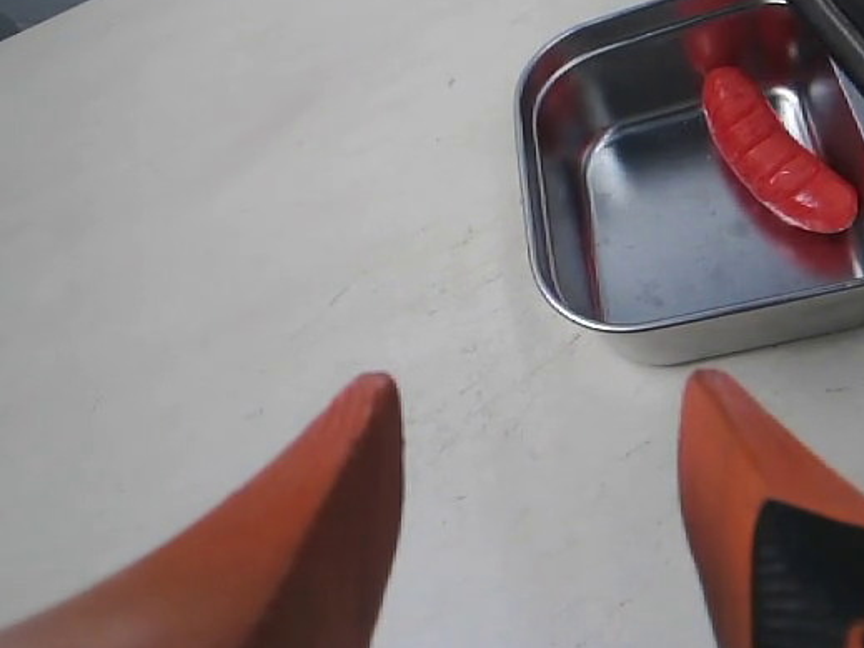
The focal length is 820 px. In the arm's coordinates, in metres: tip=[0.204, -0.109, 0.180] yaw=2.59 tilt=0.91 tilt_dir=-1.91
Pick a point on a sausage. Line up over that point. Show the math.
Sausage: pixel (778, 152)
Where the gripper would land: (687, 588)
Gap right in the image ≈ 0.055 m
Gap up in the image ≈ 0.158 m
Image right, in the arm's axes = (cos(yaw), sin(yaw)) = (cos(2.59), sin(2.59)) = (-0.852, 0.524)
Image up, in the arm's axes = (-sin(yaw), cos(yaw)) = (-0.524, -0.852)
Move = gap right × image right + gap up × image up = 0.055 × (-0.852, 0.524) + 0.158 × (-0.524, -0.852) = (-0.130, -0.106) m
Goal = tip + move = (0.204, -0.109) + (-0.130, -0.106) = (0.074, -0.215) m
Length of the move = √((-0.130)² + (-0.106)²) = 0.168 m
Lined up before moving (within 0.02 m)? 0.168 ≥ 0.02, so no
